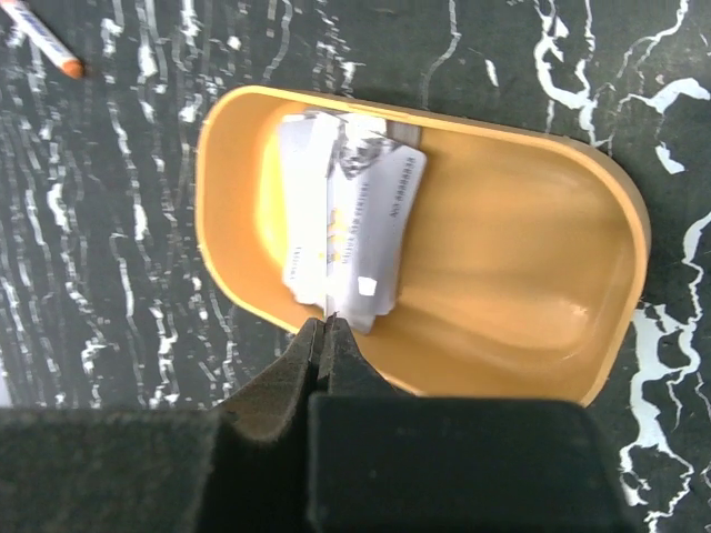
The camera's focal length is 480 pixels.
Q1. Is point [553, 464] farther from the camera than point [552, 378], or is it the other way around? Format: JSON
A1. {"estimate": "point [552, 378]"}

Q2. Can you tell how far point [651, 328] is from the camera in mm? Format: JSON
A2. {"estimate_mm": 175}

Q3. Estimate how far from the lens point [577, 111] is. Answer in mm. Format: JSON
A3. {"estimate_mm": 172}

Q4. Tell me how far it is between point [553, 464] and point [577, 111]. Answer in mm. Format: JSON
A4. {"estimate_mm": 170}

